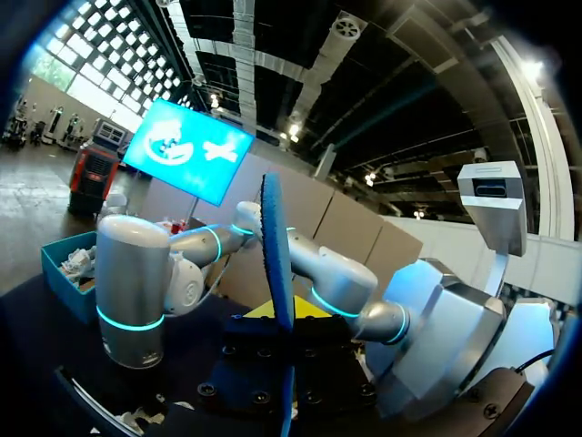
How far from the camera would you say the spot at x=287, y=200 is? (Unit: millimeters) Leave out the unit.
2214
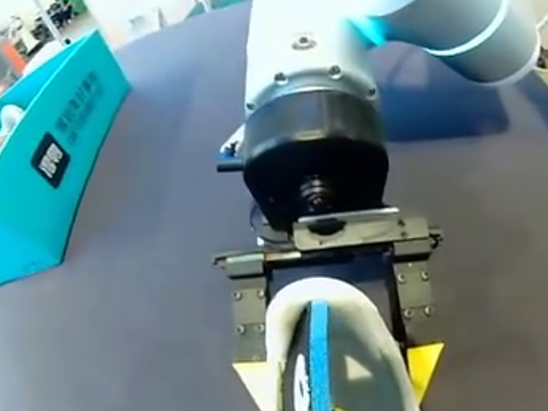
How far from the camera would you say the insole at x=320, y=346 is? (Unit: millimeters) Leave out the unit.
96
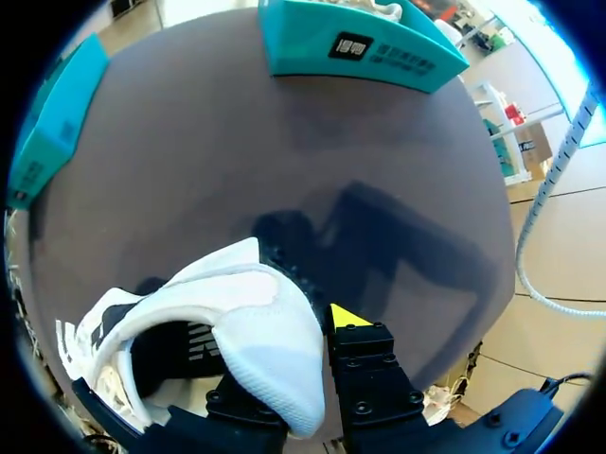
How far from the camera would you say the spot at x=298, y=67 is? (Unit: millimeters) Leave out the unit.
224
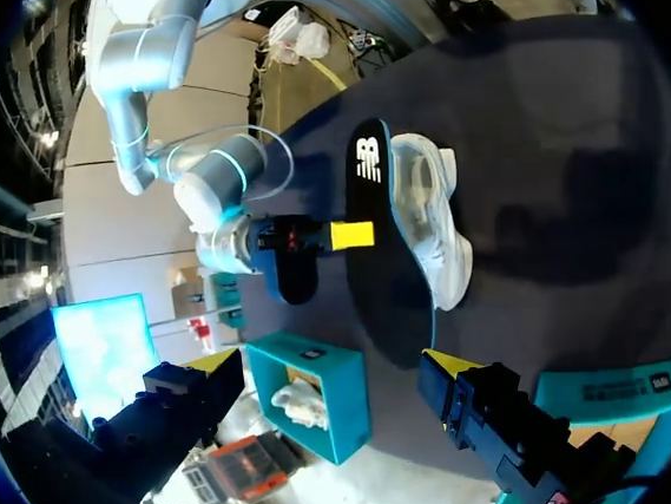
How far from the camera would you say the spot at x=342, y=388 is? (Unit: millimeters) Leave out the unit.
501
